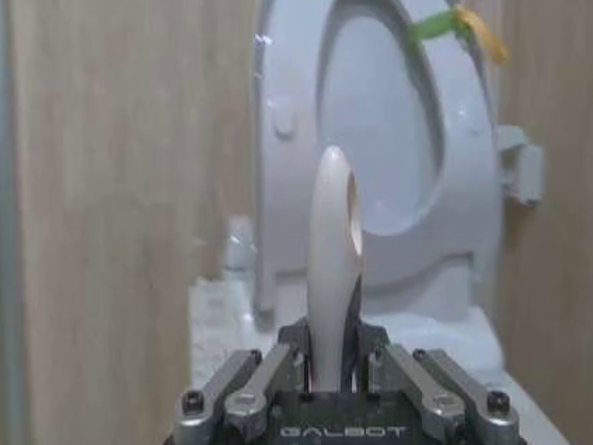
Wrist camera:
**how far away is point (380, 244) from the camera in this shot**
around 63.3 cm

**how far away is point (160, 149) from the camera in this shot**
around 88.2 cm

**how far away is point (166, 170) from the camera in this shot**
around 88.5 cm

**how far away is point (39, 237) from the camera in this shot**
around 83.4 cm

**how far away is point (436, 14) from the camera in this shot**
around 70.7 cm

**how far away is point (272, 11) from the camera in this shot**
around 66.2 cm

